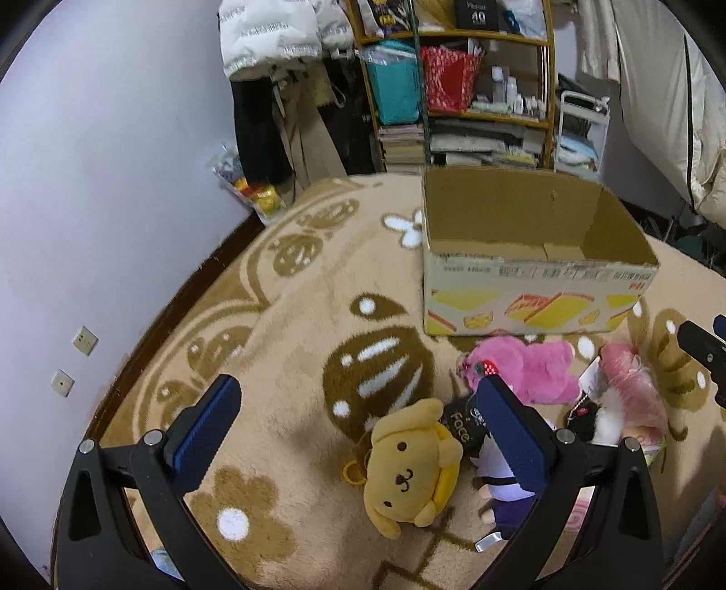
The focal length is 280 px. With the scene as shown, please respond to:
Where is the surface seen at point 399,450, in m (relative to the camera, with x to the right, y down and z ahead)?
(0.026, 0.101, 0.163)

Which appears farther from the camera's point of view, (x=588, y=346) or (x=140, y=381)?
(x=140, y=381)

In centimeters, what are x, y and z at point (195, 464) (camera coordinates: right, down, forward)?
(-4.9, 5.1, 6.3)

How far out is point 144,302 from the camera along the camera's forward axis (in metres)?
0.875

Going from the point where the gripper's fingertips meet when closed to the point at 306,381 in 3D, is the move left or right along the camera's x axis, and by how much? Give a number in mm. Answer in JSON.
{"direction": "left", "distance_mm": 52}

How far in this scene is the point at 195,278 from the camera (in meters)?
1.066

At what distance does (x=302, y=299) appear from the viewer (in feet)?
1.081

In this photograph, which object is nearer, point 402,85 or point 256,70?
point 256,70

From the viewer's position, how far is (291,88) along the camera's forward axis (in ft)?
2.546

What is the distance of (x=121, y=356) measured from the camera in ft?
2.638

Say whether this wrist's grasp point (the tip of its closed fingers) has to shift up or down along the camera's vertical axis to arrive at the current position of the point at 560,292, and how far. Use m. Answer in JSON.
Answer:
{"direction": "up", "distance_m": 0.038}

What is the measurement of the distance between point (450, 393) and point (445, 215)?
20.2 cm

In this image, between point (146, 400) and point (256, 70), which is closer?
point (146, 400)

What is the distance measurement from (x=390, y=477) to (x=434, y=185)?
27.9cm

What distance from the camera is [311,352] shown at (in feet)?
0.938

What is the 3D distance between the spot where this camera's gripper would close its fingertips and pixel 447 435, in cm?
8.9

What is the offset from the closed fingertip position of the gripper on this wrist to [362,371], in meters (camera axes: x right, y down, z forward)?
(0.004, 0.038, 0.133)

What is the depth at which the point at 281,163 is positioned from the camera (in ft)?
3.185

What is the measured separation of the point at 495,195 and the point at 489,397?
265 millimetres

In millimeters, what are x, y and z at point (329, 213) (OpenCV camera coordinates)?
(-51, -145, 476)

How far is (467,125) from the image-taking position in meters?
0.867

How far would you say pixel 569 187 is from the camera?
0.244 metres

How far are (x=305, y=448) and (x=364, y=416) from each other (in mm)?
62

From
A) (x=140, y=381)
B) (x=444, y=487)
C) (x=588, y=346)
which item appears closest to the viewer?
(x=444, y=487)

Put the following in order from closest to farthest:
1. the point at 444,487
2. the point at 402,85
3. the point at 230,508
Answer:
the point at 444,487 → the point at 230,508 → the point at 402,85

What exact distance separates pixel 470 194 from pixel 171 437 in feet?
1.079

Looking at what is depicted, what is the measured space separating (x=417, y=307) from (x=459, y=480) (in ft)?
0.592
